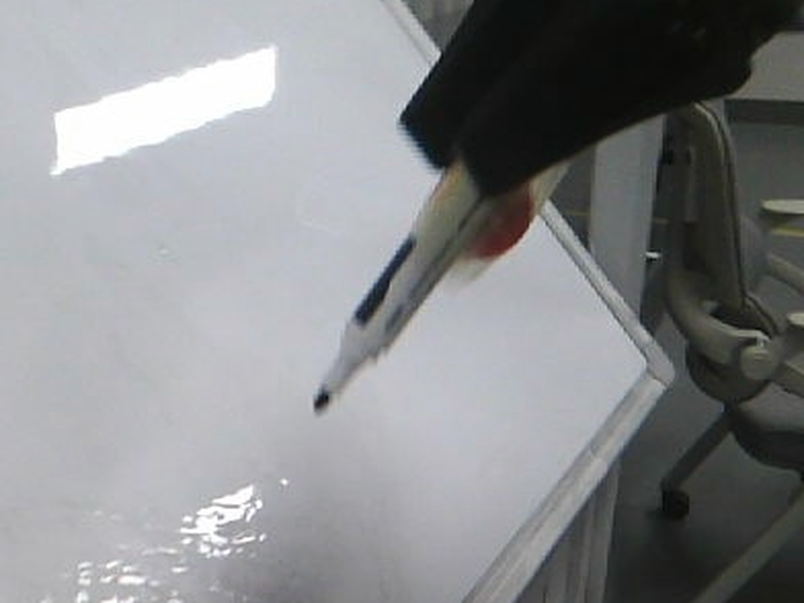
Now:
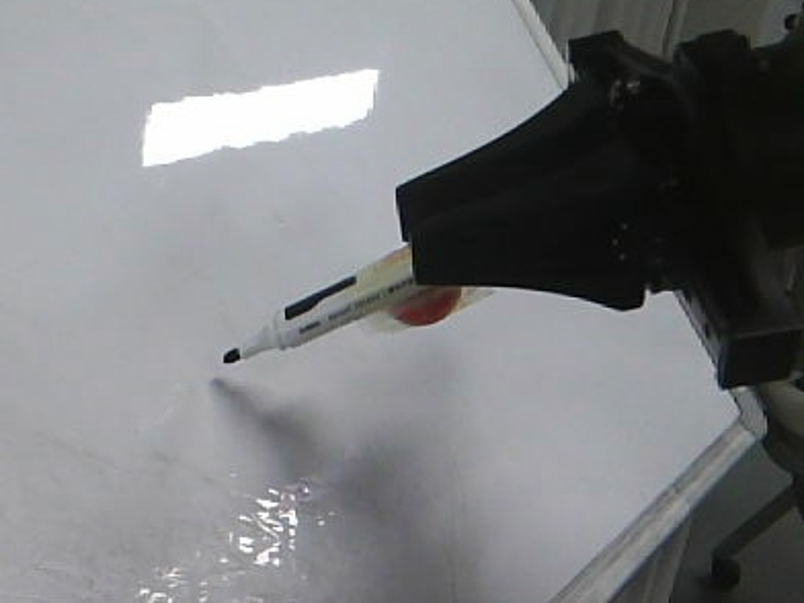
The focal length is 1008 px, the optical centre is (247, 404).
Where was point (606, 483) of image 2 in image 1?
[522, 453]
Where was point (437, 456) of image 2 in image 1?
[352, 455]
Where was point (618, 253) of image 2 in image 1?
moved
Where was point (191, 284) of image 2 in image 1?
[81, 323]
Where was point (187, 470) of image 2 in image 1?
[98, 511]
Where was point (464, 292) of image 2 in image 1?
moved
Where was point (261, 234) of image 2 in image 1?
[147, 262]
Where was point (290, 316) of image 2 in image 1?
moved
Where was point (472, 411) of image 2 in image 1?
[382, 404]
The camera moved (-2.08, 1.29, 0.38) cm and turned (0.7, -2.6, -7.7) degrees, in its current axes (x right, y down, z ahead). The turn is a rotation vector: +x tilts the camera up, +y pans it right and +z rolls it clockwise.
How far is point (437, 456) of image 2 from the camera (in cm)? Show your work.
Same point in image 1: (352, 455)
Lens distortion: small
Corrected for the turn = (352, 455) rotated by (-0.7, 2.6, 7.7) degrees = (390, 484)
Parallax in x = 390 - 437 = -47 px
Pixels from centre = 390 - 247 = 143 px
Depth = (focal length * move right - pixels from centre * move ahead) / parallax = (1008 * (-2.08) - 143 * 0.38) / (-47) = (-2096.64 - 54.34) / (-47) = -2150.98 / (-47) = 45.8 cm
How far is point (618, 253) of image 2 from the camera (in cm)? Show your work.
Same point in image 1: it moved, so can't triangulate
Depth by eye ~ 31.7 cm
